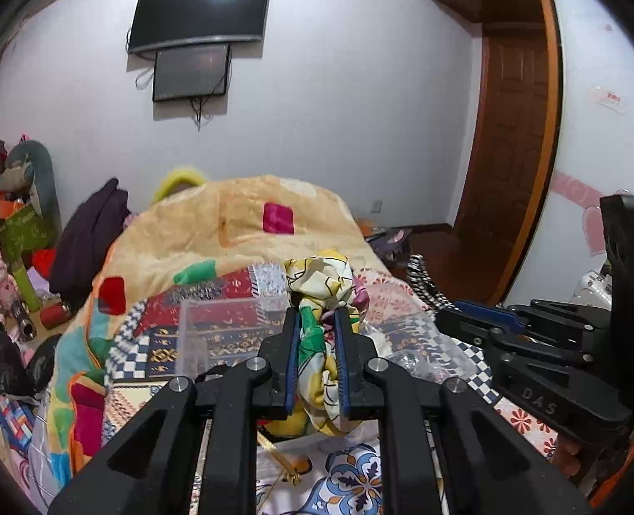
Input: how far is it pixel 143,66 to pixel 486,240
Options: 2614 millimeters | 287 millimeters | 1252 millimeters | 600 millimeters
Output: 2614 millimeters
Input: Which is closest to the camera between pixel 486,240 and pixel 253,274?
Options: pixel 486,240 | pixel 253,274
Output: pixel 253,274
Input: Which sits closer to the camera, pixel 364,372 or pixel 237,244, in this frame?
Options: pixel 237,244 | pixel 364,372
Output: pixel 364,372
